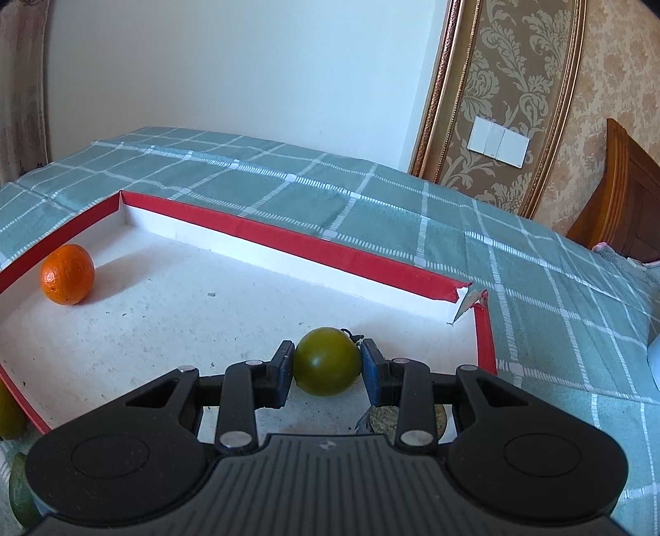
<question>Compute the depth of the spot at pixel (86, 177) in camera coordinates. Give it in centimetres. Digits only.</question>
<answer>33.1</answer>
<question>Which of the spot at pixel (136, 135) and the spot at pixel (379, 245) is the camera farther from?</question>
<answer>spot at pixel (136, 135)</answer>
<question>Camera-to-spot at pixel (97, 240) range, in centimetres? Digits only.</question>
<answer>22.0</answer>
<question>Checking: how far is the spot at pixel (167, 165) from my camera right now, in centimetres? Digits only.</question>
<answer>38.8</answer>
<question>Looking at this photo, what's the depth of the spot at pixel (290, 325), in centimetres? Digits only.</question>
<answer>19.2</answer>
<question>camera to the spot at pixel (294, 164) distance pls
Give it in centimetres. Digits only.</question>
<answer>44.6</answer>
